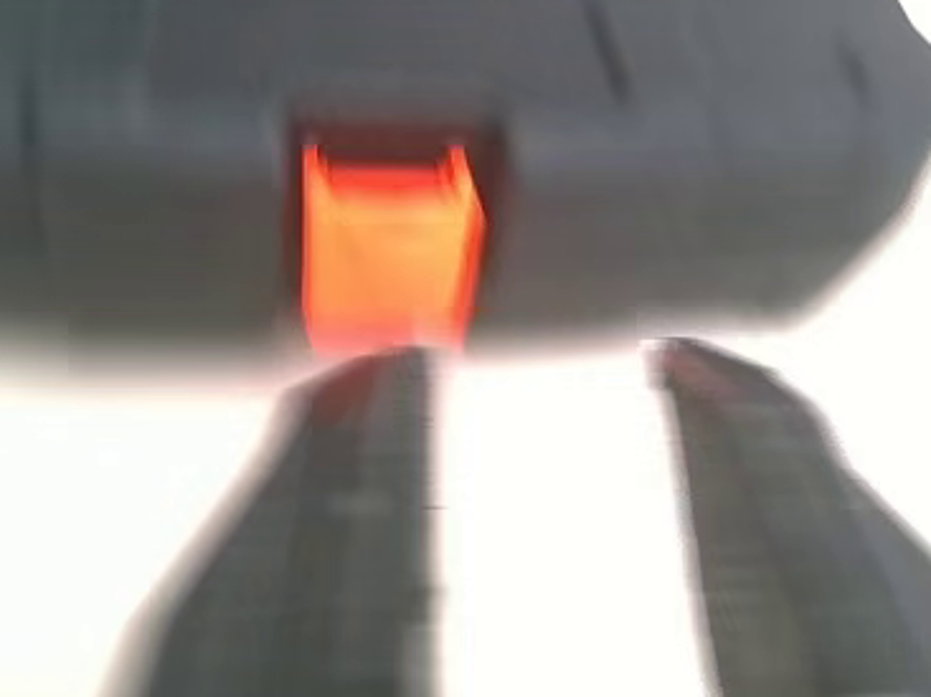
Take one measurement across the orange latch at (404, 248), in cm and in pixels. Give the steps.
True span ~ 3.3 cm
Edges: (303, 248), (480, 248)
Span in pixels = 480 - 303 = 177 px
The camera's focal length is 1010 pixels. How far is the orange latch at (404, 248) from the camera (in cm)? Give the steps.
Distance from the camera = focal length * true span / span in pixels = 1010 * 3.3 / 177 = 18.8 cm
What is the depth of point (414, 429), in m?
0.08
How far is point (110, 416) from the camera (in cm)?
19.0
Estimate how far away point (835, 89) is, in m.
0.20
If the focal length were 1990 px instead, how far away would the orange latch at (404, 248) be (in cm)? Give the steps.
Distance from the camera = focal length * true span / span in pixels = 1990 * 3.3 / 177 = 37.1 cm
